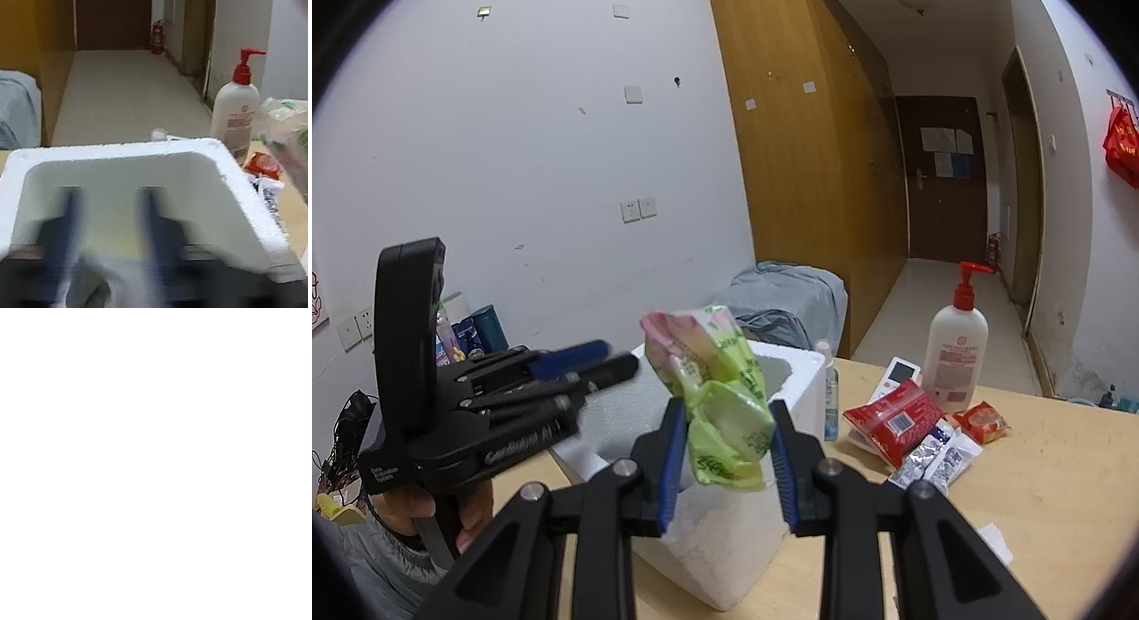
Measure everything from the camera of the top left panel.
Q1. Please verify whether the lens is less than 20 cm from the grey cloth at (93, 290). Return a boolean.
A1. True

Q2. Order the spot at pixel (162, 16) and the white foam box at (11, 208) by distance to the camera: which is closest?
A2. The nearer one is the white foam box at (11, 208).

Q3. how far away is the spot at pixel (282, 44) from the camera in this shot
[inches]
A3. It's about 60.4 in away.

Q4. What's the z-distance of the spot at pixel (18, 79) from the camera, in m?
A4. It's 1.394 m away.

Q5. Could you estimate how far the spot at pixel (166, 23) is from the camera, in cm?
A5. I'd say 360.7 cm.

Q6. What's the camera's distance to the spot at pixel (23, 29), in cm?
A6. Depth: 134.1 cm.

